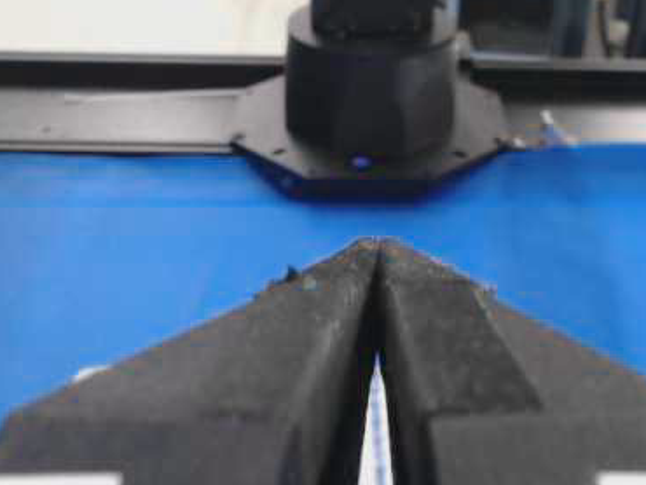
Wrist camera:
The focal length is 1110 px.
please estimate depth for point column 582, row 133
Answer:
I'd estimate 87.4 cm.
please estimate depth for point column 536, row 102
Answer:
I'd estimate 92.2 cm.
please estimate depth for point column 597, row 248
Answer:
I'd estimate 71.4 cm.
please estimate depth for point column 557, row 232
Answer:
I'd estimate 73.1 cm.
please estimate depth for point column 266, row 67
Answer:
I'd estimate 92.9 cm.
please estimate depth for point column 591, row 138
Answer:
I'd estimate 86.5 cm.
